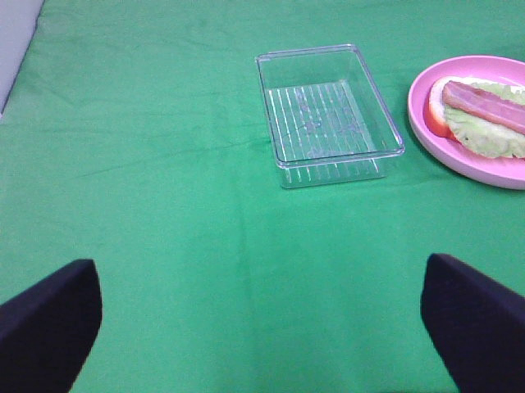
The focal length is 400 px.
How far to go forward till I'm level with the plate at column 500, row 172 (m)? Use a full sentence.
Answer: In the pointing direction, the distance still to close between the jaws and the plate at column 500, row 172 is 0.311 meters.
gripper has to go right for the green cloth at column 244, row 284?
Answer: No
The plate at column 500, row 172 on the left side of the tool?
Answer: No
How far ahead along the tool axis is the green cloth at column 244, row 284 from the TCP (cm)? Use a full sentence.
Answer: Looking down the gripper's axis, the fingertips are behind the green cloth at column 244, row 284 by 21.7 centimeters.
